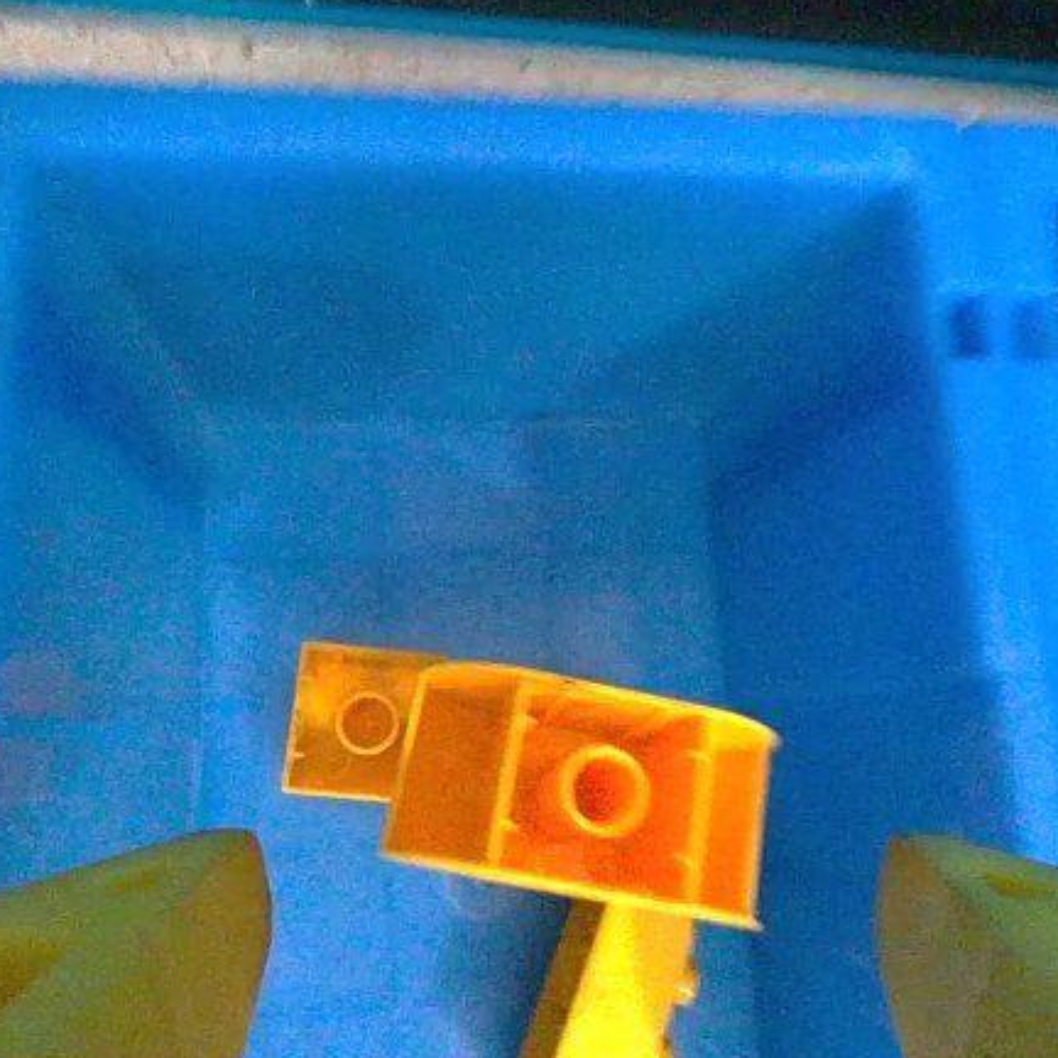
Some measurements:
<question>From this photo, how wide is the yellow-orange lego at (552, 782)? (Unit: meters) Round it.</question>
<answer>0.03 meters</answer>
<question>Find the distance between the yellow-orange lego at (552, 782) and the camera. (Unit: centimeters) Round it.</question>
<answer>Maybe 15 centimeters.</answer>
